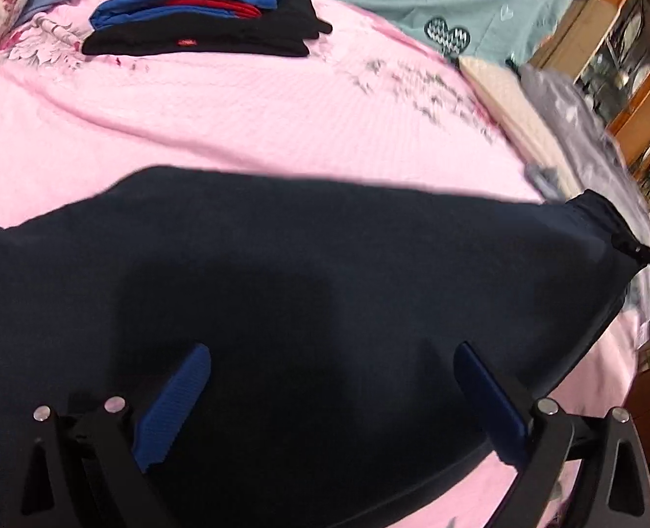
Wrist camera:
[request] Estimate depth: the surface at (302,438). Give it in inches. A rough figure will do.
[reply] 4 inches
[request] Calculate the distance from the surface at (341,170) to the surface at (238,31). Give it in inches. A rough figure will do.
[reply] 9 inches
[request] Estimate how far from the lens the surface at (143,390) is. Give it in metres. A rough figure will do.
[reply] 0.07 metres
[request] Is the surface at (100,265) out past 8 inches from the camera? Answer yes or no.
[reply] No
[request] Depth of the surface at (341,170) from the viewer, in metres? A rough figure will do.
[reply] 0.22 metres
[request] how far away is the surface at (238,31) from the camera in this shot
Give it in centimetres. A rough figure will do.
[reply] 26 centimetres
